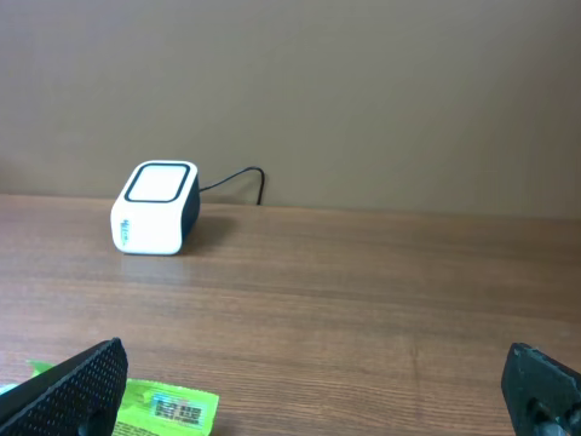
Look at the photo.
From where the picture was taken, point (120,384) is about 0.10 m away.
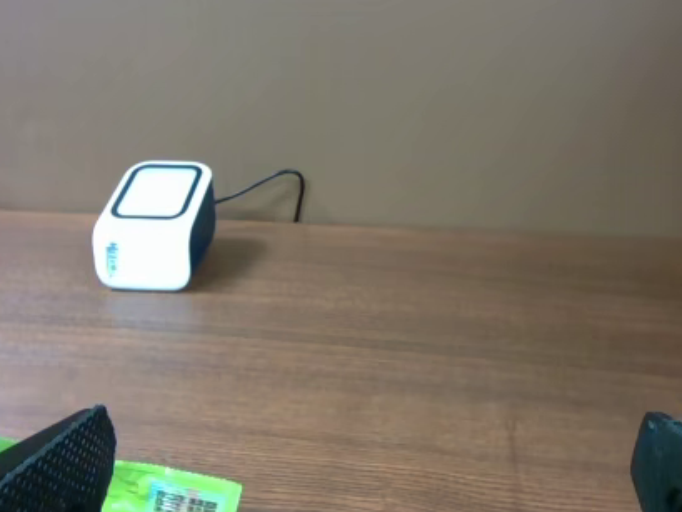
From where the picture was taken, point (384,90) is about 0.56 m away.
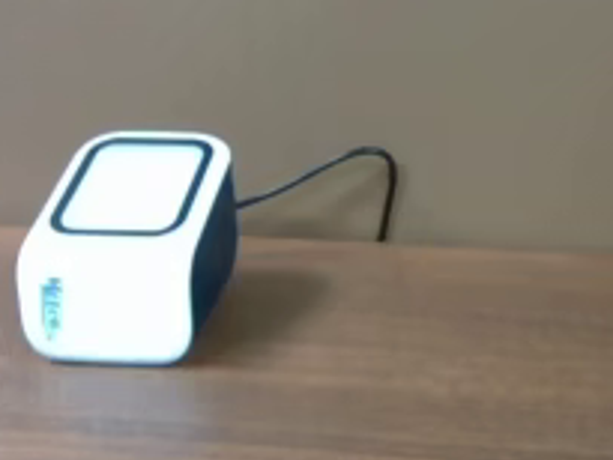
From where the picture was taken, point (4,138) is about 0.70 m away.
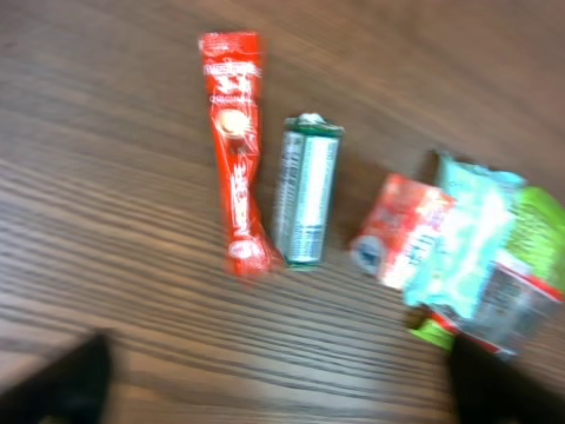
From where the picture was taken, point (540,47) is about 0.30 m away.
